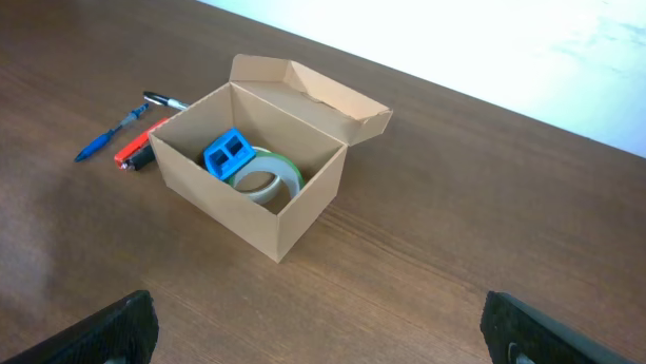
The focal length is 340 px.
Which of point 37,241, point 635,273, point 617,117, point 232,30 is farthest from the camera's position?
point 232,30

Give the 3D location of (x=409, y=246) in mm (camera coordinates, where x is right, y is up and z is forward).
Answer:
(114, -85, 450)

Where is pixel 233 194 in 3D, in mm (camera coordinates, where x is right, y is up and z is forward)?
(-95, -13, 363)

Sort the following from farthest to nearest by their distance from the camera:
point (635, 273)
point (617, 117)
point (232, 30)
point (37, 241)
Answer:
point (232, 30) > point (617, 117) > point (635, 273) > point (37, 241)

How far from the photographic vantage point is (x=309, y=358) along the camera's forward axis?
353mm

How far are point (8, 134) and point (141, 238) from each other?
0.289m

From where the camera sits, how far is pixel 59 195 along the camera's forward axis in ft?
1.448

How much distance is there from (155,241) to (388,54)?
559mm

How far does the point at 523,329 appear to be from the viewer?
77 millimetres

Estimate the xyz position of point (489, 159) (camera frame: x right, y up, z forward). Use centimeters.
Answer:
(28.1, 3.7, 57.4)

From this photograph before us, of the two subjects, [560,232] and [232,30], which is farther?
[232,30]

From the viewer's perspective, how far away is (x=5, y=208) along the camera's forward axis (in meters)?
0.422

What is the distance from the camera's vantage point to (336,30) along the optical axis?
71.9 centimetres

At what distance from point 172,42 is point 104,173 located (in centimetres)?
35.2

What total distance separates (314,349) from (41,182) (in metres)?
0.418

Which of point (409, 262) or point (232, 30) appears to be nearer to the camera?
point (409, 262)

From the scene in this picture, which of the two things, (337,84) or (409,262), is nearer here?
(409,262)

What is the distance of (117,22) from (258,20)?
0.978 feet

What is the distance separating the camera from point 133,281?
1.256 ft

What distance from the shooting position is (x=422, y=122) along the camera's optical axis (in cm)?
61.6

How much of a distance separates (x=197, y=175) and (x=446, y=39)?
519 millimetres

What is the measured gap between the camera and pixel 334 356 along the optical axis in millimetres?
357

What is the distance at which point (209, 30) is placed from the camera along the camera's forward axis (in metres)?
0.742
